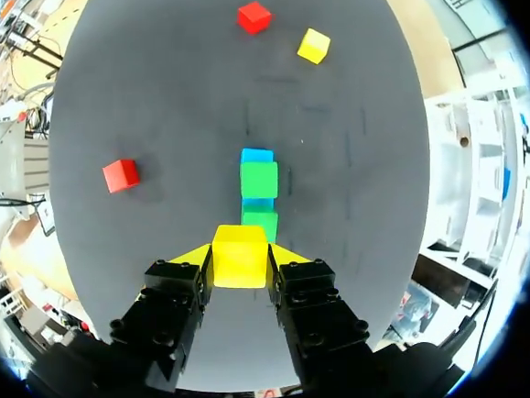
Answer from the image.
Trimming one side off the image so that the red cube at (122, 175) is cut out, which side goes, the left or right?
left
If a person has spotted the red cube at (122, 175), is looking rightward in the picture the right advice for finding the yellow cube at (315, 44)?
yes
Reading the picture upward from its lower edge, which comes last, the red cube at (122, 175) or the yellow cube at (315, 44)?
the yellow cube
